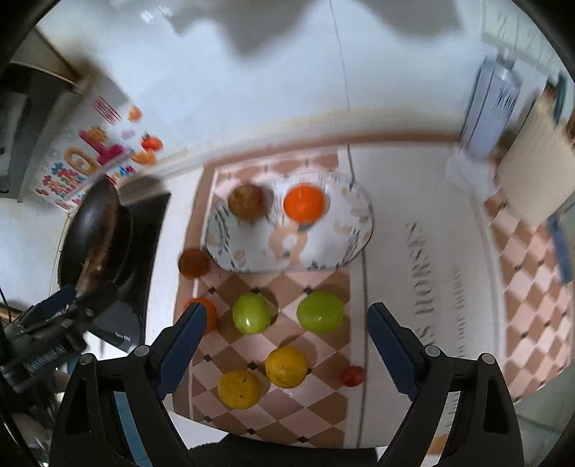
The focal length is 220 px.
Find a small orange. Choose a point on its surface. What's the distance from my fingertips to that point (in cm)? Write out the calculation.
Where the fingertips would meet: at (287, 305), depth ≈ 12.9 cm
Small orange: at (304, 201), depth ≈ 31.5 cm
Ahead = object depth - fingertip depth = 31.5 - 12.9 = 18.6 cm
Right of the fingertips ≈ 2.6 cm
Down from the fingertips ≈ -9.7 cm
Straight-line distance = √(ahead² + right² + down²) = √(18.6² + 2.6² + (-9.7)²) = 21.1 cm
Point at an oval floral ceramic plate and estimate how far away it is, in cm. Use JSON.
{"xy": [270, 244], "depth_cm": 36.0}
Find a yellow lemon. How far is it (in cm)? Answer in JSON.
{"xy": [286, 364], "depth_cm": 24.5}
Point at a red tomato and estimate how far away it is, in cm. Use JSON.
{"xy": [352, 377], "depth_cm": 24.1}
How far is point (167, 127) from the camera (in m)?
0.389
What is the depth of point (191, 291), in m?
0.380
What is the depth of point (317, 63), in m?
0.270
